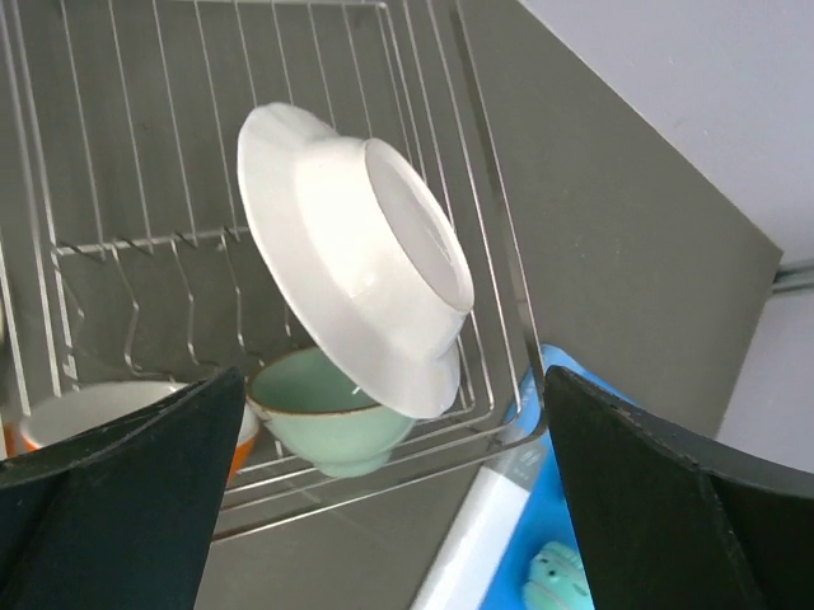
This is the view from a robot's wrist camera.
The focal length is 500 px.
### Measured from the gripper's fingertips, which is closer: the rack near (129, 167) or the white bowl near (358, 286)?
white bowl

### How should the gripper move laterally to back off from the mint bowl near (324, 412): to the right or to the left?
right

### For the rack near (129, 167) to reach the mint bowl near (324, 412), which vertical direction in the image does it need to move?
down

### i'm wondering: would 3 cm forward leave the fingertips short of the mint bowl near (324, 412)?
Yes.

